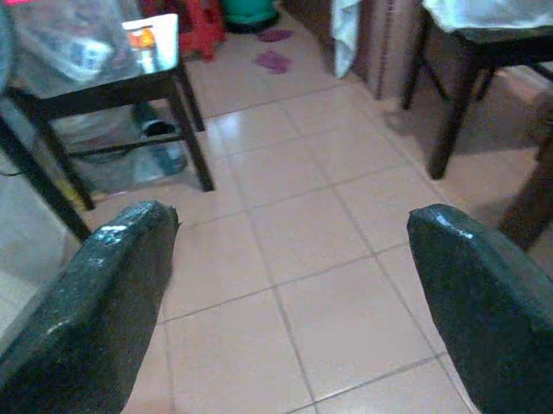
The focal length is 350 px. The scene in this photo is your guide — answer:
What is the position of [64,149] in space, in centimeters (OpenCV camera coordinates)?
(-57.2, -15.0, 93.3)

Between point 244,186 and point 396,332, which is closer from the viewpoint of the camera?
point 396,332

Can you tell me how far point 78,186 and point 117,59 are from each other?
42.6 centimetres

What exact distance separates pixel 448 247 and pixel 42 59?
2.966 ft

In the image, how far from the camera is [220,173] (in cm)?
115.4

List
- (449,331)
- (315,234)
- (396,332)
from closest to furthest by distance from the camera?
(449,331) < (396,332) < (315,234)

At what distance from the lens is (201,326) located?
32.67 inches

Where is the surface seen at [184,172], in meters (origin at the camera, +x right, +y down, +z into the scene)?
(-0.311, -0.109, 1.173)

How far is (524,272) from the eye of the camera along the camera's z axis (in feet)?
0.210

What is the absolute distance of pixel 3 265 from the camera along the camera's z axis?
0.745m

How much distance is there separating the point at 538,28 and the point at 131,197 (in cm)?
116.3

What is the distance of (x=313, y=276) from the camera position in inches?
34.78

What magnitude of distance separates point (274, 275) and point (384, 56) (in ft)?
2.852

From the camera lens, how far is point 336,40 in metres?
1.354

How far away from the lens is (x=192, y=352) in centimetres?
79.3

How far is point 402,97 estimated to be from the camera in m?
1.341

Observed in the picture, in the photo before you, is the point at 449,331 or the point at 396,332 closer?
the point at 449,331

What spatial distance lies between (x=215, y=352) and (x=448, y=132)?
2.655ft

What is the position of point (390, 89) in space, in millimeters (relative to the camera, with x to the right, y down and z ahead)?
(427, -440, 1318)

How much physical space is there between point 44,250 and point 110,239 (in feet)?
3.319

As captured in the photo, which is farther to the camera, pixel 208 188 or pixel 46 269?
pixel 208 188

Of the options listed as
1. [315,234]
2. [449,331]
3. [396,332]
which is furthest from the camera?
[315,234]

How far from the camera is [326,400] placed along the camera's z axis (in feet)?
2.317
